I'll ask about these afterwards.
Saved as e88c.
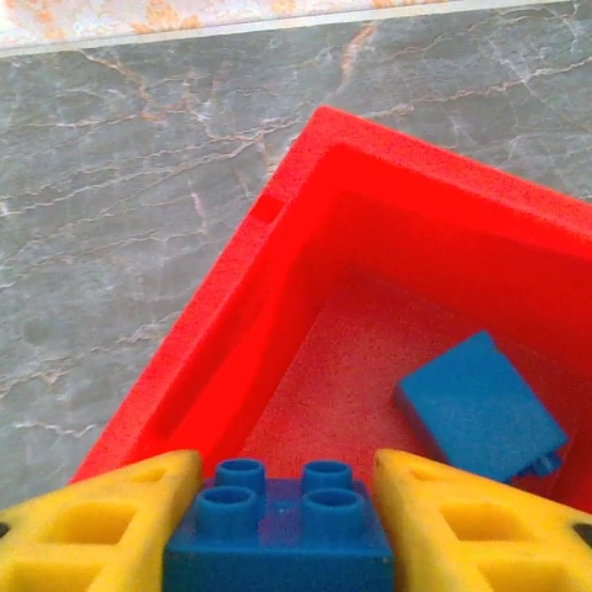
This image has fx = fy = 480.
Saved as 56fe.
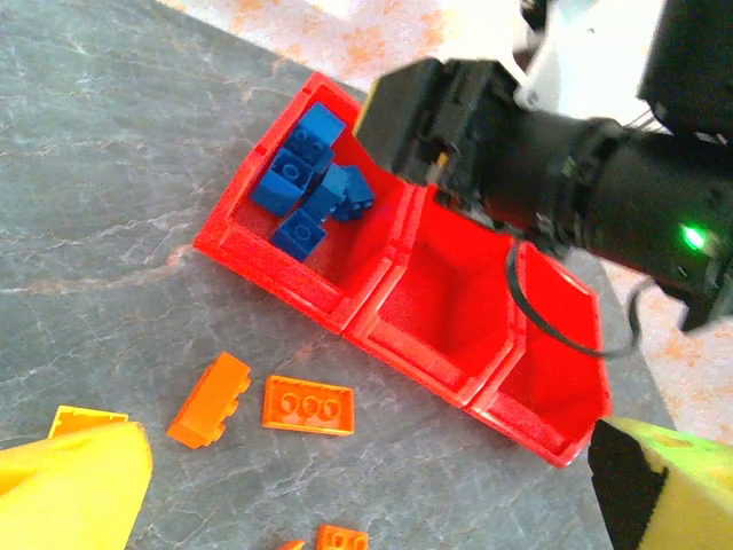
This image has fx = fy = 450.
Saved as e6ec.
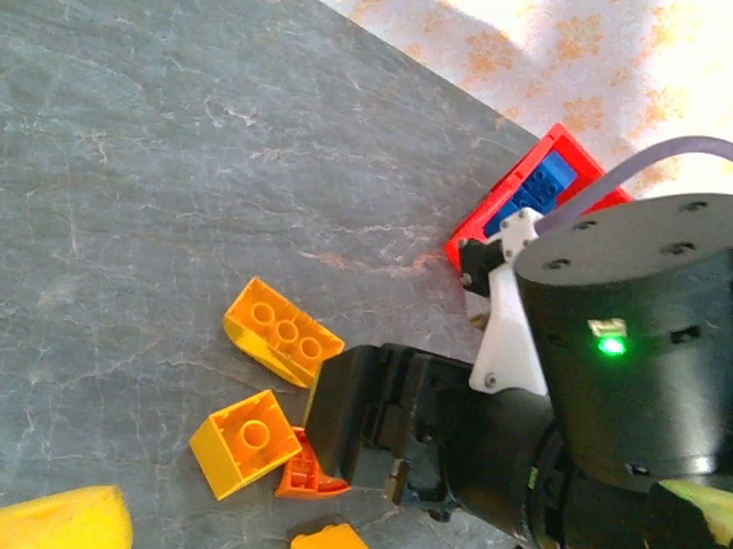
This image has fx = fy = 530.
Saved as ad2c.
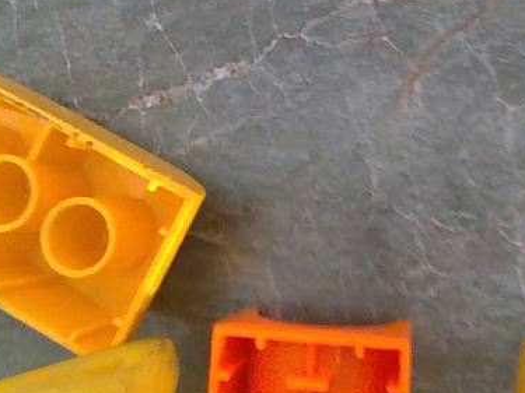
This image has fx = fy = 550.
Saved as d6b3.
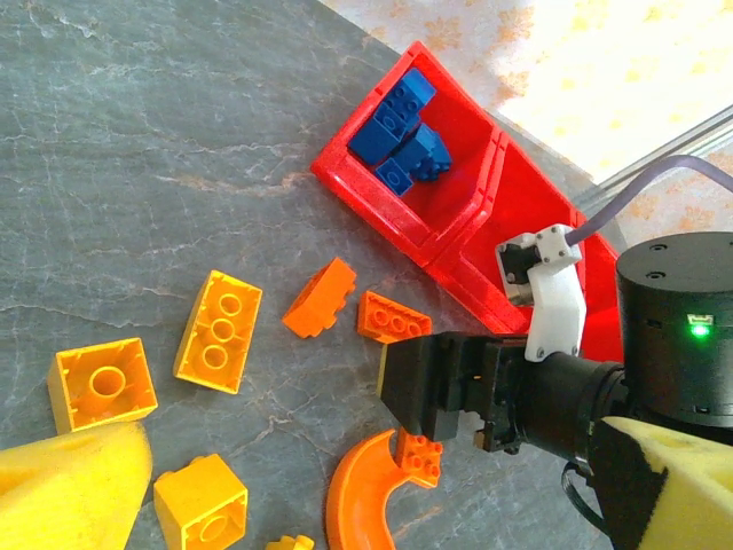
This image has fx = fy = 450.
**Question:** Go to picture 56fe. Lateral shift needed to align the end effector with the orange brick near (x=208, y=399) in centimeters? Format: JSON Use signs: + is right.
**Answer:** {"right_cm": -8.8}

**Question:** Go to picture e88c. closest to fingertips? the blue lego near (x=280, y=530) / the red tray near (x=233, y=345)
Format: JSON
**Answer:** {"result": "blue lego"}

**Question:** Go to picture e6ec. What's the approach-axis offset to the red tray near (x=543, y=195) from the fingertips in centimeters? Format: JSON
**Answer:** {"result_cm": 38.3}

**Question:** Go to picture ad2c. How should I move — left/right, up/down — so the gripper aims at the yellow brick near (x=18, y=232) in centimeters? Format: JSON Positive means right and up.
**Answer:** {"right_cm": -5.7, "up_cm": 1.9}

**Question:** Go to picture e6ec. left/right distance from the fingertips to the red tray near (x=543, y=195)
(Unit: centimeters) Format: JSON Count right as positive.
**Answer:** {"right_cm": 13.6}

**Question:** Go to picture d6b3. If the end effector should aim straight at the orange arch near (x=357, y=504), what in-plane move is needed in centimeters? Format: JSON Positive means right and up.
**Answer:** {"right_cm": -0.4, "up_cm": -15.4}

